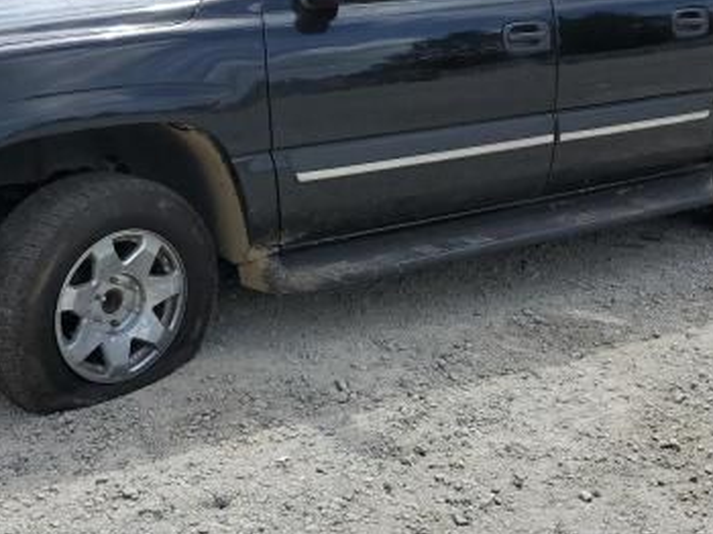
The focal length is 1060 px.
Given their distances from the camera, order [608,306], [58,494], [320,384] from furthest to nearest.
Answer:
[608,306] → [320,384] → [58,494]

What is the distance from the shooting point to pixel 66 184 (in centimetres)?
346

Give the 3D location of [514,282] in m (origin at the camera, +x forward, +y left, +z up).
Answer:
(4.85, -0.71, -0.07)

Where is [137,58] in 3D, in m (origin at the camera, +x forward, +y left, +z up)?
(3.38, 0.71, 0.68)

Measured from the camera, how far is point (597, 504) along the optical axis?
310 cm

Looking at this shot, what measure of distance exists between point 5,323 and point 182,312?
64 centimetres

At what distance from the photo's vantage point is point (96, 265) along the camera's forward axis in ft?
11.4

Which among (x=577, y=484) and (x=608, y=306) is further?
(x=608, y=306)

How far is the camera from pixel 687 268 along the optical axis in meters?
5.07

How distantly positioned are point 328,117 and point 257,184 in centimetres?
36

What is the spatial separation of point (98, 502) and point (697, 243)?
351 centimetres

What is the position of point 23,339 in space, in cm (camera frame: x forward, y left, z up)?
(333, 105, -23)

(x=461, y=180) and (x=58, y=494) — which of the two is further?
(x=461, y=180)

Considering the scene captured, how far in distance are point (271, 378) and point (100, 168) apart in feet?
3.18

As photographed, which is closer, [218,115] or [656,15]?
[218,115]

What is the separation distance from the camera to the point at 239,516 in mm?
3010

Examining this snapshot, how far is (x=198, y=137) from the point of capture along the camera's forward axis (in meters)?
3.62

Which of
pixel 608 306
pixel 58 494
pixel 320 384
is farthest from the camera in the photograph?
pixel 608 306

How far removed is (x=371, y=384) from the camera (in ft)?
12.5

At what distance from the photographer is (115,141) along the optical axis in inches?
143

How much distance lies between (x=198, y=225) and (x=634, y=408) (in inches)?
63.4

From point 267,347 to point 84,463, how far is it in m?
1.03

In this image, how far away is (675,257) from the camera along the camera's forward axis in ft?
17.1
